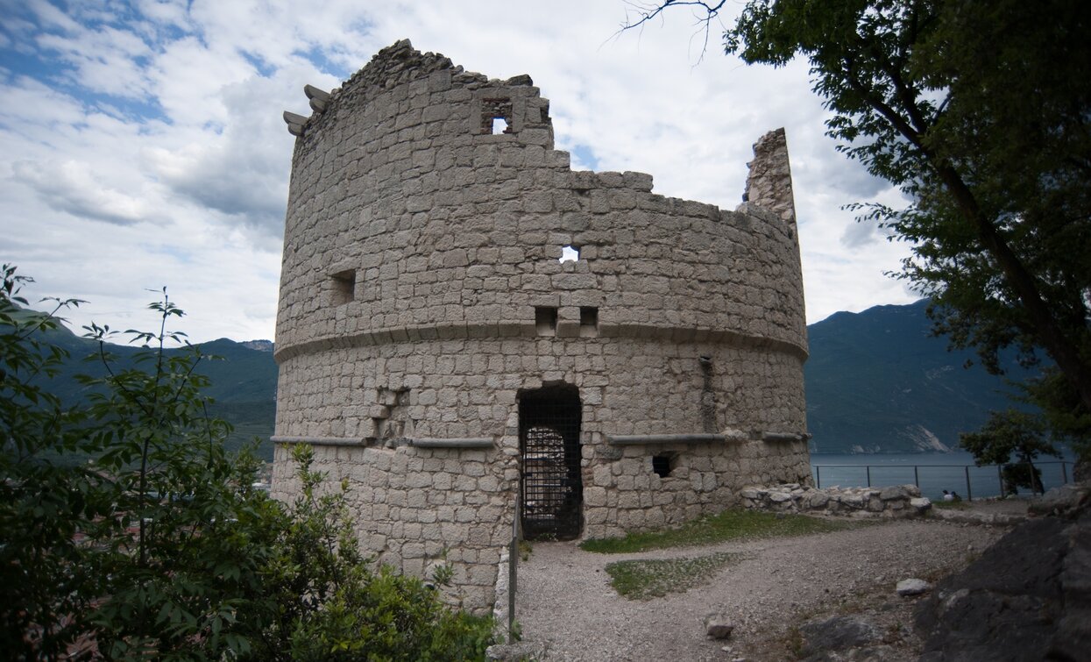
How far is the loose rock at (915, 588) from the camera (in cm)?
460.2
